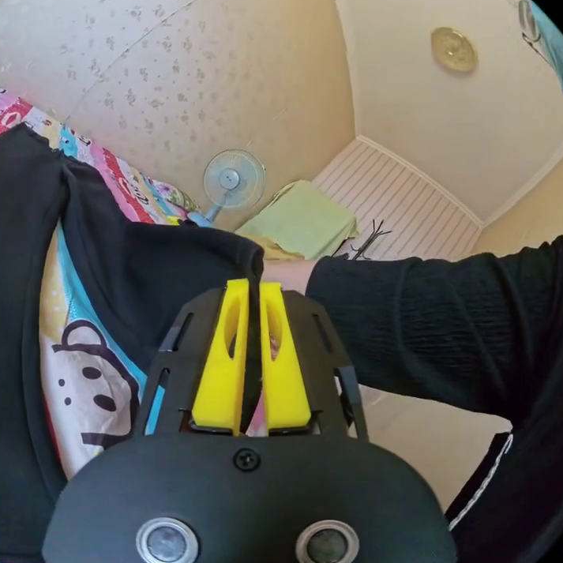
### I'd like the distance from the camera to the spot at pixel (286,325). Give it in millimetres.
94

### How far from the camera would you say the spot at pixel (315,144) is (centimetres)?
186.2

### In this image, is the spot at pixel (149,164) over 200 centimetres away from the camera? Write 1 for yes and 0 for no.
0

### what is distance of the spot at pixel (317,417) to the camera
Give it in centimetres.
6.3

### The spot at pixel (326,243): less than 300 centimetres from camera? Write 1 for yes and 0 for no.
1

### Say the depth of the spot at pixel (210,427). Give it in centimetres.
5.8

